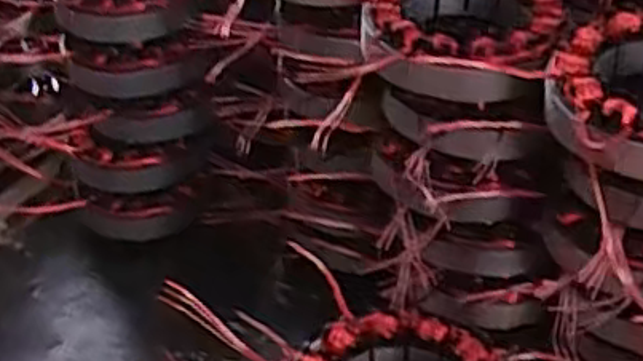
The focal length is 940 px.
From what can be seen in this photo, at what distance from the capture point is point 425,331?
37.7 centimetres

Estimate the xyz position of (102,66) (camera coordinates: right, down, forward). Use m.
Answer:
(-0.123, -0.064, 0.525)

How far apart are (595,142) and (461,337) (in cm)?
9.2

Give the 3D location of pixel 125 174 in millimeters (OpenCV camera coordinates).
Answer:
(-116, -3, 547)

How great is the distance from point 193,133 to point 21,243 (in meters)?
0.132

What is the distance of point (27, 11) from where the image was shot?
0.512 m

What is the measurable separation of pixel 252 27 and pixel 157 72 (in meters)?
0.099

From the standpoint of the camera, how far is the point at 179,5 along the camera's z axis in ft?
1.699

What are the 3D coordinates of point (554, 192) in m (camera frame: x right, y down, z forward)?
(0.097, 0.005, 0.398)

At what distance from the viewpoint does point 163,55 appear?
52.6cm

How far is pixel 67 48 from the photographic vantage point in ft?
1.736

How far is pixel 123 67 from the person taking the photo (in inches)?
20.85

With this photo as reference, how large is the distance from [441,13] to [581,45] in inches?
3.01

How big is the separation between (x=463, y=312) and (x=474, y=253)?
32mm

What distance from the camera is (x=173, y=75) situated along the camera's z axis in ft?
1.749

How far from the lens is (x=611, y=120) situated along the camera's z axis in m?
0.344

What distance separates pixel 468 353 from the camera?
1.204 feet
